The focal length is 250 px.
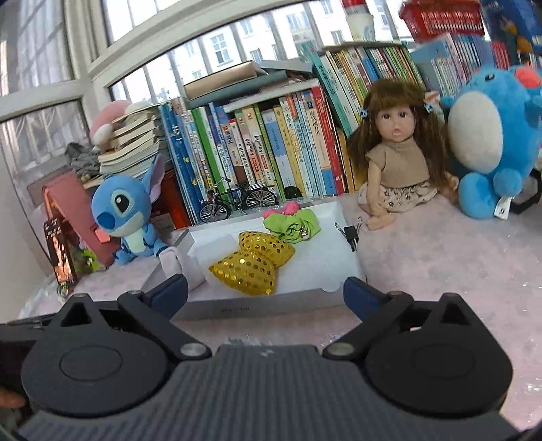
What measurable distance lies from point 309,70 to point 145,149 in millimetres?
385

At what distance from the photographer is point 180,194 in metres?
0.570

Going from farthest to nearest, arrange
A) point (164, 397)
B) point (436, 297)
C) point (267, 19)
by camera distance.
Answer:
1. point (267, 19)
2. point (436, 297)
3. point (164, 397)

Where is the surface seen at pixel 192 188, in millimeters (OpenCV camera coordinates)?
(-173, -68, 562)

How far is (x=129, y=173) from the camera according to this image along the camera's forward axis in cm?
52.7

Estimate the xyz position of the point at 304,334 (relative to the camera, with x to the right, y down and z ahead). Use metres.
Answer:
(0.037, 0.120, 0.237)

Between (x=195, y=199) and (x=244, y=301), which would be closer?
(x=244, y=301)

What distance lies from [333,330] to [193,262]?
0.216 meters

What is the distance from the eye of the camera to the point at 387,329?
71 millimetres

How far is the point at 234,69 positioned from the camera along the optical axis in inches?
18.16

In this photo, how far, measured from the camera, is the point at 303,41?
626mm

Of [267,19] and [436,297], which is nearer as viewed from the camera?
[436,297]

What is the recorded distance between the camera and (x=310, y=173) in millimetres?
542

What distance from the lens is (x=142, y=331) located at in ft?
0.233

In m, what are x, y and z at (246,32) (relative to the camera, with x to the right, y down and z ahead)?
(-0.068, -0.583, 0.638)

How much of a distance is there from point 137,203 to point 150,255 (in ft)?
0.400

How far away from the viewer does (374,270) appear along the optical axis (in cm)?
29.0

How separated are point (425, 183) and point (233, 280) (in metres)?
0.356

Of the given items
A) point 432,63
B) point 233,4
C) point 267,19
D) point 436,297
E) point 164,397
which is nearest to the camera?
point 164,397

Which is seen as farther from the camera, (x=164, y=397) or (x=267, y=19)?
(x=267, y=19)

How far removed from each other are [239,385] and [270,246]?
289 mm

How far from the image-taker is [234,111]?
50.1 centimetres

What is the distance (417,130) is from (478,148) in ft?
0.377
